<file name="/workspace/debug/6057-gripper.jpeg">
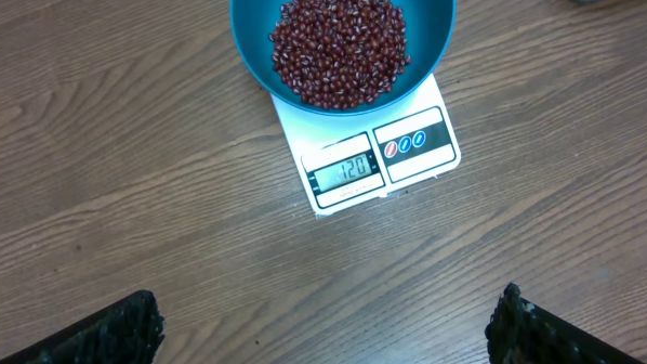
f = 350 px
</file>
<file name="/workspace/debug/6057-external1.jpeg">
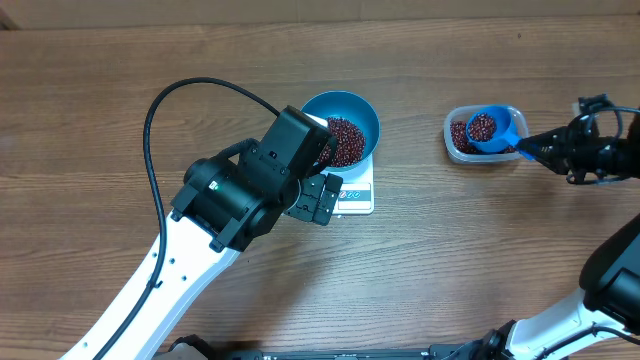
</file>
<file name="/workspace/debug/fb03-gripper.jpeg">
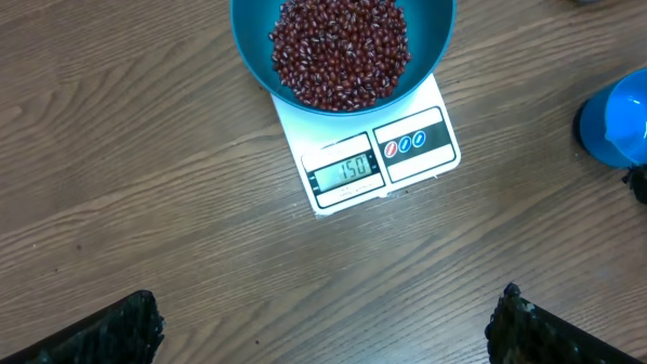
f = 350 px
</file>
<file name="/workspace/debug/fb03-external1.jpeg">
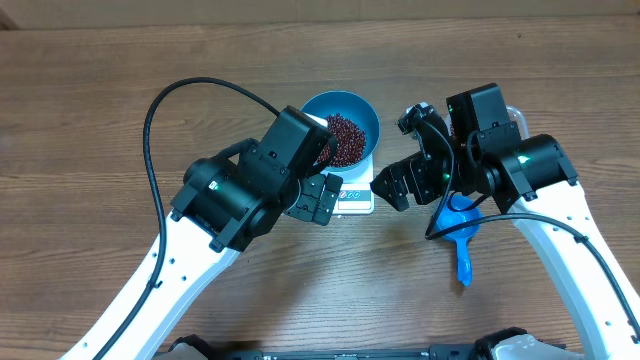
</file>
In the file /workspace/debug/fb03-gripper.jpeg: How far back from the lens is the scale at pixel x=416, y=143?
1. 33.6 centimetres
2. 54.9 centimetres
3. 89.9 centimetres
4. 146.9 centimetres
1.

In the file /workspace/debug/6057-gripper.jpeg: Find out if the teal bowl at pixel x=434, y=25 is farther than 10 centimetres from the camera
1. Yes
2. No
1.

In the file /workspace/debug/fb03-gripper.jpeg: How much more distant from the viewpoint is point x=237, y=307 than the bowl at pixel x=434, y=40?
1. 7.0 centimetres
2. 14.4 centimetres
1.

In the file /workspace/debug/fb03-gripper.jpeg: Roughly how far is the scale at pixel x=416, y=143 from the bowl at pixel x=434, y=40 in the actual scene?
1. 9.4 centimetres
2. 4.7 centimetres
1.

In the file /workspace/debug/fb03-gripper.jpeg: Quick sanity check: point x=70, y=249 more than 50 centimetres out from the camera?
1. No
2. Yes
1.

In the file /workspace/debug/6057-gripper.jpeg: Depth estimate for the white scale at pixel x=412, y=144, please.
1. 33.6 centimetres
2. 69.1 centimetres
1.

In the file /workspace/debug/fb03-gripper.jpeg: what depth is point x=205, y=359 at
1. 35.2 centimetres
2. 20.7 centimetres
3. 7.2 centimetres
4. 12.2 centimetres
1.

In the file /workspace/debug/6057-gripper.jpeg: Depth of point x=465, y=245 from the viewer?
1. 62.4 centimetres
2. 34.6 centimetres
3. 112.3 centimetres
2.

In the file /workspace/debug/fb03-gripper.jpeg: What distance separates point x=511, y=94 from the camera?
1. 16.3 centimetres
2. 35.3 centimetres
2.

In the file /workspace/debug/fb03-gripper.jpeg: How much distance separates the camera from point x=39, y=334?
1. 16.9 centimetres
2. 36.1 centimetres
2.

